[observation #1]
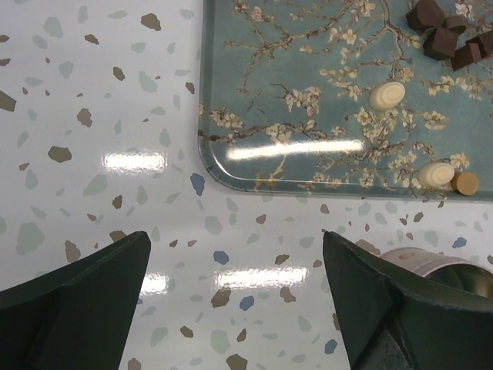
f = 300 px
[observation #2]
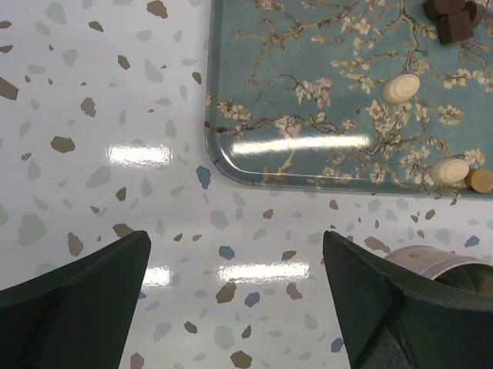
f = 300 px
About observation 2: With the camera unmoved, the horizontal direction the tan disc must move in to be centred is left.
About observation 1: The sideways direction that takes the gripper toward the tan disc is right.
